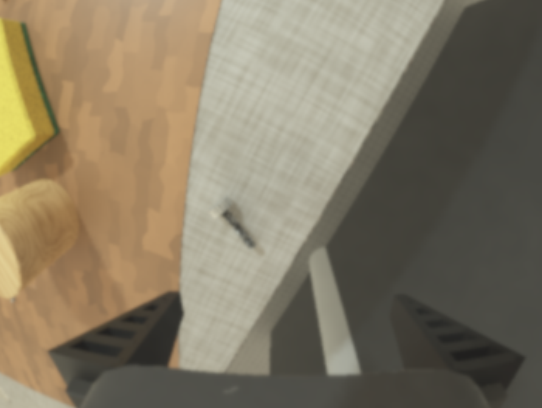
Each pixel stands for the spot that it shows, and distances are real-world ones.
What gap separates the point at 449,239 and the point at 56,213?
446mm

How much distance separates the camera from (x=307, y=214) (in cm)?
19.3

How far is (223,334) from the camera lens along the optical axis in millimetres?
225

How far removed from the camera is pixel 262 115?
0.176 m

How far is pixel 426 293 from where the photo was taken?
15.08 inches

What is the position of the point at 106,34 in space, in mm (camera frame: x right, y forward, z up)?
(-104, 159, 105)

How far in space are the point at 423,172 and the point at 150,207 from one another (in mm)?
503

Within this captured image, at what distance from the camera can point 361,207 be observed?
2.470 feet

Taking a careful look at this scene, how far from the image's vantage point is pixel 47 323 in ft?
0.760

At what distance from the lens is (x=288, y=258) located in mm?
203

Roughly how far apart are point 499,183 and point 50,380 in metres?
0.603

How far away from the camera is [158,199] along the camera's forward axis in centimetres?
19.1

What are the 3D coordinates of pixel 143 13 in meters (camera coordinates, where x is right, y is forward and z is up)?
(-0.078, 0.156, 0.114)

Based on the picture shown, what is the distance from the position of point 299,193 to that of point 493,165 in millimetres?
338
